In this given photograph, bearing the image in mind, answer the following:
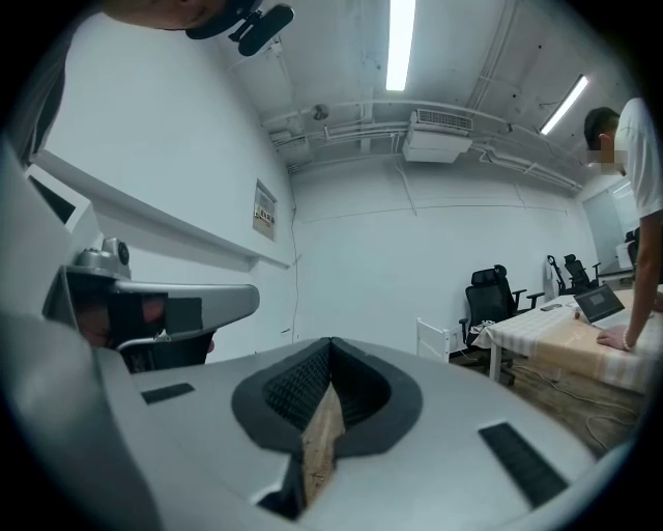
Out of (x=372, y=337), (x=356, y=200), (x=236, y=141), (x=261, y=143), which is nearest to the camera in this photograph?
(x=236, y=141)

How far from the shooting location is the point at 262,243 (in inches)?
52.16

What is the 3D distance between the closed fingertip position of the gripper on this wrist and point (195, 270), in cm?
103.6

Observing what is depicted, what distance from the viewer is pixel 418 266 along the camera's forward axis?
5.845 feet

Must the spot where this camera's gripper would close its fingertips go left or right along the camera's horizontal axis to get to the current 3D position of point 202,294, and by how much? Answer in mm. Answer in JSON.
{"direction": "left", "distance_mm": 74}

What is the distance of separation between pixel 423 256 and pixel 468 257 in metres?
0.680

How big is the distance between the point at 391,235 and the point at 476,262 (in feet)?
4.081

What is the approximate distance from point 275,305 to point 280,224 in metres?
0.894

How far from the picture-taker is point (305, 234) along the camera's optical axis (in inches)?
81.45

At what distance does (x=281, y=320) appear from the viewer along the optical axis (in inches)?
62.46

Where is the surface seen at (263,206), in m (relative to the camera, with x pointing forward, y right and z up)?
(1.443, -0.677, 0.577)

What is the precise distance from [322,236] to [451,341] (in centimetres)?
213.8

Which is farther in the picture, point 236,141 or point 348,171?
point 348,171

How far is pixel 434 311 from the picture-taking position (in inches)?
65.39

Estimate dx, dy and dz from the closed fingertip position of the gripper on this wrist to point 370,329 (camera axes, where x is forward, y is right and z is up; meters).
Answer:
(1.648, 0.469, -0.716)

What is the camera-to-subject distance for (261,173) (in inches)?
53.11

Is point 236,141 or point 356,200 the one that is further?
point 356,200

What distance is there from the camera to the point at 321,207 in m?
2.095

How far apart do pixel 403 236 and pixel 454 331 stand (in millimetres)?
1369

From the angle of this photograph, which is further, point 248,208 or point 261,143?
point 261,143

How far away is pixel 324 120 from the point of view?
1.511 meters

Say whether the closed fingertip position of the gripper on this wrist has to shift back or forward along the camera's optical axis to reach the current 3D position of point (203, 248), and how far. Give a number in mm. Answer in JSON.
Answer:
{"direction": "forward", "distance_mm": 730}

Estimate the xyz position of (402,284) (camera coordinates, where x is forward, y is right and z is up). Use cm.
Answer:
(177.9, 85.3, -24.1)

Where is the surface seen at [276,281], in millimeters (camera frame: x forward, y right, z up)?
(1587, -581, -178)

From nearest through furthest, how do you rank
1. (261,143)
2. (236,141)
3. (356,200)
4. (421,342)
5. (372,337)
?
(421,342) < (236,141) < (261,143) < (372,337) < (356,200)

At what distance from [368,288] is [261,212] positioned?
1438 millimetres

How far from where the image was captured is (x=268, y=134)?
148.5 centimetres
